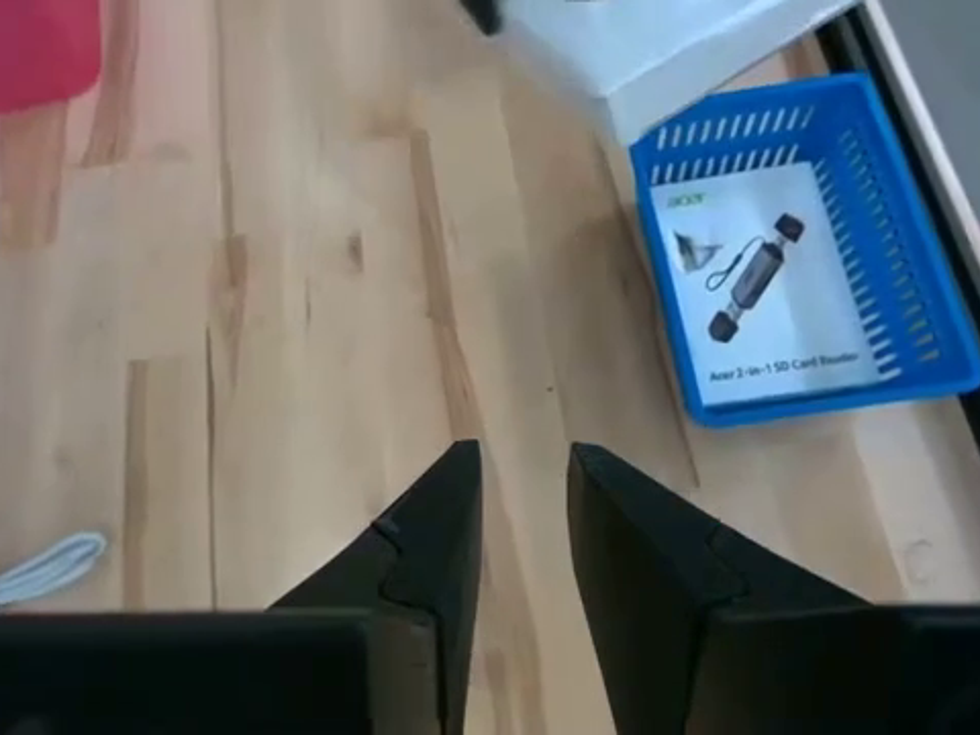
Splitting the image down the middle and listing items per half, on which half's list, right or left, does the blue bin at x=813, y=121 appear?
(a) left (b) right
b
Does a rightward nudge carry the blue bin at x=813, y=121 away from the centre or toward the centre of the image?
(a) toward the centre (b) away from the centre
b
